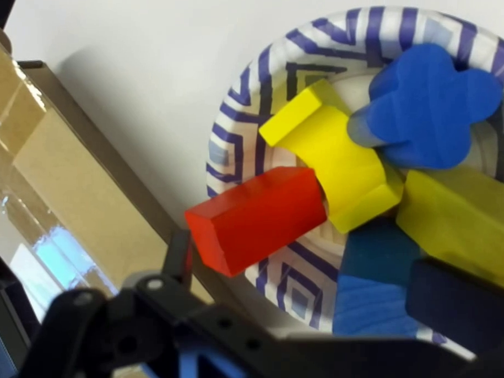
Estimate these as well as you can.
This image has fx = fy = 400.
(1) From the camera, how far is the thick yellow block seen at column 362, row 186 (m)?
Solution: 0.165 m.
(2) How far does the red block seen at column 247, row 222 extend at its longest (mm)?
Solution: 62 mm.
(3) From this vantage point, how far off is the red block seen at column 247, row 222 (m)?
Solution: 0.171 m.
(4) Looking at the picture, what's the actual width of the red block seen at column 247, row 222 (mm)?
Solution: 35 mm.
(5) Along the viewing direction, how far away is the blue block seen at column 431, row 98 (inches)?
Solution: 5.1 in.
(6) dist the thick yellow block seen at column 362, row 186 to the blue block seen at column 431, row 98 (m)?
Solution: 0.045 m.
